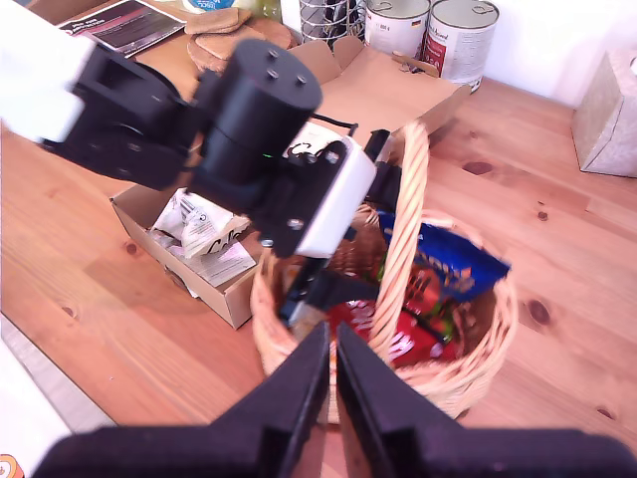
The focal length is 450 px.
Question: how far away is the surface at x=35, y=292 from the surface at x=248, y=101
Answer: 40.5 centimetres

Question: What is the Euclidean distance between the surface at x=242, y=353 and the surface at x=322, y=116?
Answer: 32.7 centimetres

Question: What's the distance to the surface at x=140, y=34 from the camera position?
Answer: 89.0 centimetres

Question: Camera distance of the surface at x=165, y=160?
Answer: 28.1 centimetres

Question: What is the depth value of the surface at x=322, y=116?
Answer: 60.6 centimetres

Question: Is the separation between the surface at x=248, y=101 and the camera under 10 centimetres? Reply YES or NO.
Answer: NO

